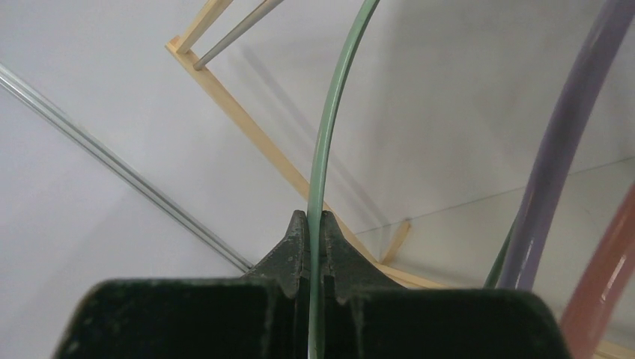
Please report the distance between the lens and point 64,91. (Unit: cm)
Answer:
The camera is 74.6 cm from point 64,91.
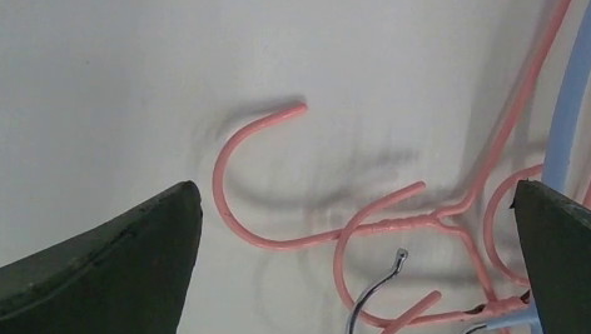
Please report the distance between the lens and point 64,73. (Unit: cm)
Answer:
The camera is 20.8 cm from point 64,73.
